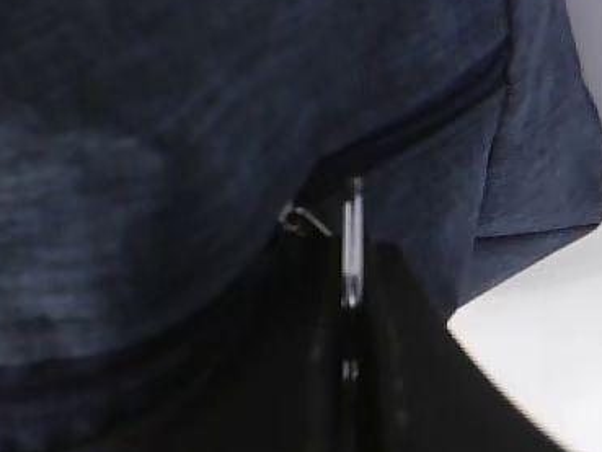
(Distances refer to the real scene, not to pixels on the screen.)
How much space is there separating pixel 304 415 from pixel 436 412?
12 mm

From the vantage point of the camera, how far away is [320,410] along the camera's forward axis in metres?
0.080

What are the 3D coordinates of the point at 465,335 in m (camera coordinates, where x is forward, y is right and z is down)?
(0.290, 0.059, 0.039)

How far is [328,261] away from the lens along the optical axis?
0.110m

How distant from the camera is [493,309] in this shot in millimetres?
280

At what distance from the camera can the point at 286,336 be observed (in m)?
0.092

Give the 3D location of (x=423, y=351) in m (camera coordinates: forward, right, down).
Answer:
(0.088, 0.013, 0.013)

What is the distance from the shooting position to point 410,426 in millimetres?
75

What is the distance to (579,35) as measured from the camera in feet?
0.757

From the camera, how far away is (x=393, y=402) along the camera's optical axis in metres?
0.080

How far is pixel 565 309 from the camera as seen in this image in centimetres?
26.5

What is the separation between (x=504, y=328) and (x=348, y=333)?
184 millimetres

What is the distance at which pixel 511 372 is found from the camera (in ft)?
0.934

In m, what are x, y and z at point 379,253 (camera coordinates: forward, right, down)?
(0.113, 0.011, 0.004)
